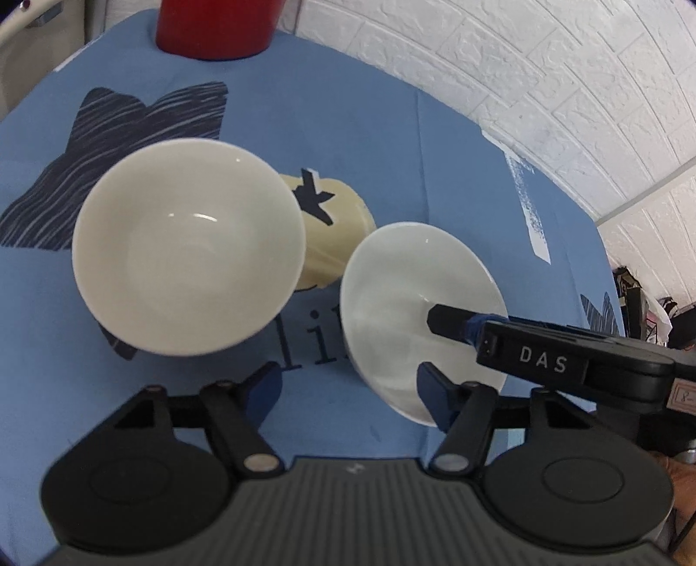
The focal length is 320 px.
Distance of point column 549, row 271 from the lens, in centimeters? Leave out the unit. 34.0
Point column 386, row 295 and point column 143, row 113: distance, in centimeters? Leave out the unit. 23.0
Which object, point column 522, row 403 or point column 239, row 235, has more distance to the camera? point column 239, row 235
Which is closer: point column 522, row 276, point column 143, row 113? point column 143, row 113
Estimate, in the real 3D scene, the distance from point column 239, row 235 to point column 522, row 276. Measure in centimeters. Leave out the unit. 27.3
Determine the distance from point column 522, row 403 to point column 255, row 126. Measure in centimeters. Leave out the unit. 25.0
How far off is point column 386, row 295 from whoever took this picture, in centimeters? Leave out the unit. 18.6
